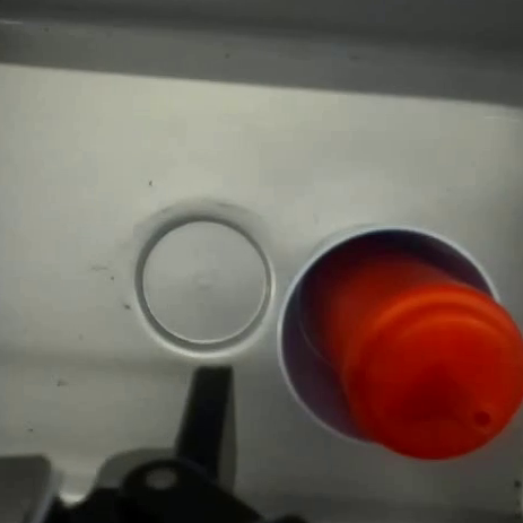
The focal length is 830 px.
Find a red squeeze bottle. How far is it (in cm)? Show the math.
Position in the image: (416, 334)
Edge pixels: (339, 383), (496, 304)
Apparent size = √((496 - 339)² + (383 - 304)²) = 176 px
Actual size ≈ 3.3 cm
Depth = focal length · actual size / apparent size = 830 · 3.3 / 176 = 15.6 cm
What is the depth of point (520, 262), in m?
0.243
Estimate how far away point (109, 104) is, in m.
0.240
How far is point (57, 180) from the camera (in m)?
0.244
